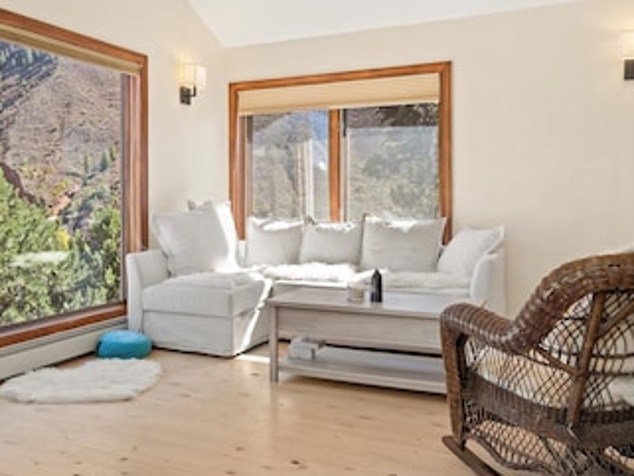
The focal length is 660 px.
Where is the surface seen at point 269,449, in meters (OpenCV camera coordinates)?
(-0.21, 0.87, 2.81)

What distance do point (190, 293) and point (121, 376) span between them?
2.68 feet

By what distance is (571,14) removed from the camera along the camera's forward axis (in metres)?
5.12

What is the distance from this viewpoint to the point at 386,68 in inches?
223

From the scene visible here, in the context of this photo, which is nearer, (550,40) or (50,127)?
(50,127)

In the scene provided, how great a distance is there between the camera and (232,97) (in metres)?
6.18

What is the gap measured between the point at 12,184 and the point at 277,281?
2.05m

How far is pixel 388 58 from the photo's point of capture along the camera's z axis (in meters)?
5.67

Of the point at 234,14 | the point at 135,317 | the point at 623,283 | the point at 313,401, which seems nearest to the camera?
the point at 623,283

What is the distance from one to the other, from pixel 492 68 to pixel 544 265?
1.55 meters

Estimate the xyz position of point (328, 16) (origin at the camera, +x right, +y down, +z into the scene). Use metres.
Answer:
(0.09, -1.87, 5.57)

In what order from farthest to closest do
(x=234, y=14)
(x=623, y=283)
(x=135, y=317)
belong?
(x=234, y=14)
(x=135, y=317)
(x=623, y=283)

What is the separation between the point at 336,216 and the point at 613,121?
218 cm

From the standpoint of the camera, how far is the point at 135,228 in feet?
16.0

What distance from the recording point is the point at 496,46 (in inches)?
211

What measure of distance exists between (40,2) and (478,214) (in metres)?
3.60

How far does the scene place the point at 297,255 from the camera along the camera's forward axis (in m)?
5.58

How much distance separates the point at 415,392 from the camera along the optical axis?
3.70 metres

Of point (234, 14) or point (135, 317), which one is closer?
point (135, 317)

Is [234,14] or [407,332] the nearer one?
[407,332]

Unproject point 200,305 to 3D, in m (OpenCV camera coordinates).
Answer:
(-0.78, 0.44, 4.33)

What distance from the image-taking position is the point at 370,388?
3.79 meters

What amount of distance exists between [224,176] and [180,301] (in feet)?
6.53
